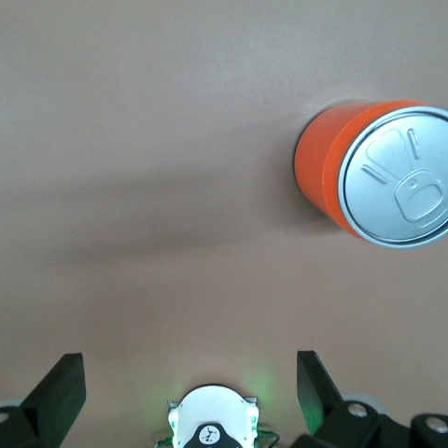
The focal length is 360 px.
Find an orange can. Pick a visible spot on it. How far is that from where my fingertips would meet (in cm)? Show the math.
Where the fingertips would meet: pixel (191, 356), depth ~ 16.4 cm
Orange can: pixel (392, 168), depth ~ 40.3 cm
Forward = object depth - fingertip depth = 40.3 - 16.4 = 23.9 cm
Right of the fingertips ~ 21.0 cm
Down from the fingertips ~ -12.4 cm
Straight-line distance = sqrt(forward**2 + right**2 + down**2) = sqrt(23.9**2 + 21.0**2 + (-12.4)**2) = 34.1 cm
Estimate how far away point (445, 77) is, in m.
0.561
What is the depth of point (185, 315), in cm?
68.8
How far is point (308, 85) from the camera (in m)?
0.566
